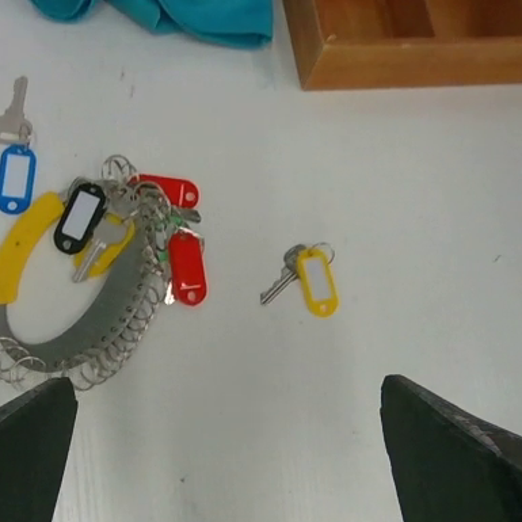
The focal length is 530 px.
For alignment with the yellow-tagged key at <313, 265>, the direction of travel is right.
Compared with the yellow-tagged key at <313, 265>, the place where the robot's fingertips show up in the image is lower.
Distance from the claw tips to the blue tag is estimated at 10.3 inches.
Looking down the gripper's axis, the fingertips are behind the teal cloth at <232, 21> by 12.9 inches.
